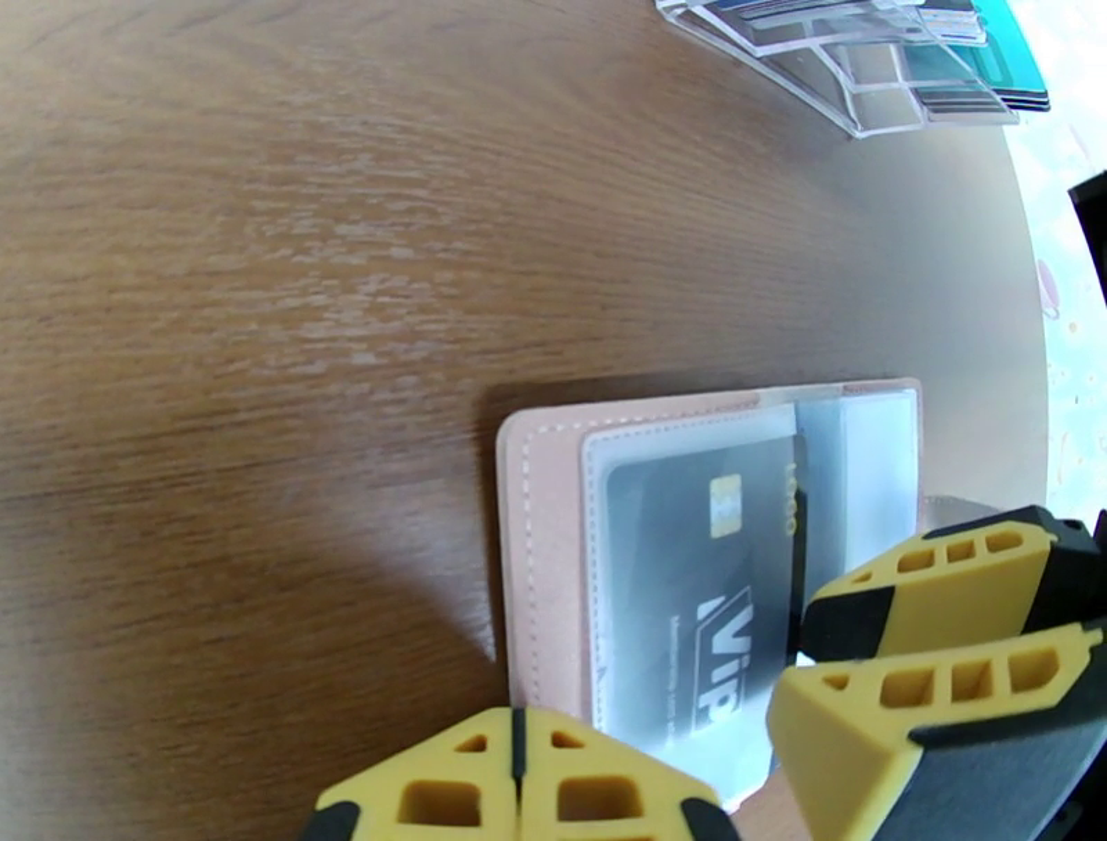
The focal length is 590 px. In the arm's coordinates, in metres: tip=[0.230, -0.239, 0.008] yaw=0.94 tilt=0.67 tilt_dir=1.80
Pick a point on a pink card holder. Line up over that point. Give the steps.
Pink card holder: pixel (544, 555)
Going straight down, the gripper lands at: (540, 720)
Error right in the image ~ -0.001 m
Error up in the image ~ 0.030 m
Image right, in the arm's axes = (cos(yaw), sin(yaw)) = (cos(0.94), sin(0.94)) = (0.590, 0.808)
Image up, in the arm's axes = (-sin(yaw), cos(yaw)) = (-0.808, 0.590)
Move = error right * image right + error up * image up = -0.001 * (0.590, 0.808) + 0.030 * (-0.808, 0.590) = (-0.025, 0.017) m
New position = tip + move = (0.230, -0.239) + (-0.025, 0.017) = (0.205, -0.222) m
Length of the move = sqrt((-0.025)**2 + 0.017**2) = 0.030 m
Already lined up (within 0.02 m)? 0.030 >= 0.02, so no
